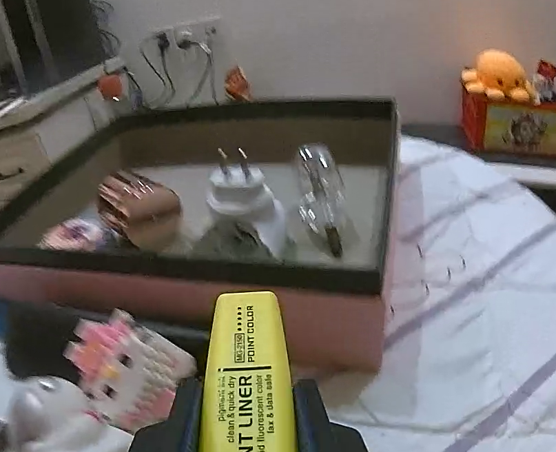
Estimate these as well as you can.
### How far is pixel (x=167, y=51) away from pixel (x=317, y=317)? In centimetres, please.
134.6 centimeters.

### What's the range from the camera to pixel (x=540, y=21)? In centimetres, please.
101.6 centimeters.

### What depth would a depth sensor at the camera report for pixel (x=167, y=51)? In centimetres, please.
130.6 centimeters.

